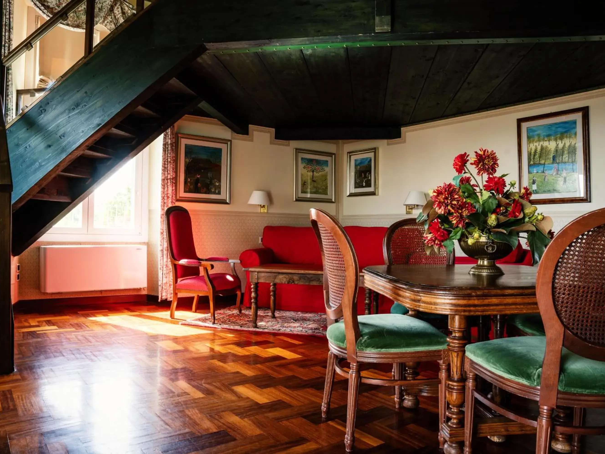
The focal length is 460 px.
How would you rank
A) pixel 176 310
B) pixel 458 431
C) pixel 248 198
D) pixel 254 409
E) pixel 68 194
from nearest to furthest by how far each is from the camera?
pixel 458 431 → pixel 254 409 → pixel 68 194 → pixel 176 310 → pixel 248 198

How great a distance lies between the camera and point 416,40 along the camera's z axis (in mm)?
3300

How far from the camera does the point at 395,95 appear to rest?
5.05 meters

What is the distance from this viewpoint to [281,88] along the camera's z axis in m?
4.86

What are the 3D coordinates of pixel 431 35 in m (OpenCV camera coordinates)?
(0.90, -1.34, 3.20)

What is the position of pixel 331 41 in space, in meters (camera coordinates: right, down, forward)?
(0.21, -1.36, 3.35)

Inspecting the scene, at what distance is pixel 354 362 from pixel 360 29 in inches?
94.4

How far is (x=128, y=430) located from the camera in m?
2.02

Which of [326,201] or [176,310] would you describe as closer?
[176,310]

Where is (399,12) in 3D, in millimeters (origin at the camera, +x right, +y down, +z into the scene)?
(683, -1508, 3224)

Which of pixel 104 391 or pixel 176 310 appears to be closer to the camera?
pixel 104 391

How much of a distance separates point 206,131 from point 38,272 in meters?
2.60

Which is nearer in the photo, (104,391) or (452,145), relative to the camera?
(104,391)

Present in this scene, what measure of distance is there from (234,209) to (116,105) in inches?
111

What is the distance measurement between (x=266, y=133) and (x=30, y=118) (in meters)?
3.36

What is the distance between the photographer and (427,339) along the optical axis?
1.89 meters

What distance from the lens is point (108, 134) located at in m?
4.21

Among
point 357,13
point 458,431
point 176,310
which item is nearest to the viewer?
point 458,431

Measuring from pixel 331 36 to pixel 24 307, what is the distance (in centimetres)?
436

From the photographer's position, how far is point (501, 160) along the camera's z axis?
17.7ft

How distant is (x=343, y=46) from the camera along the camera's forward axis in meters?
3.47

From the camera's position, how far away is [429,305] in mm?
1585

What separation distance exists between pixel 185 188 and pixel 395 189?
2841 millimetres
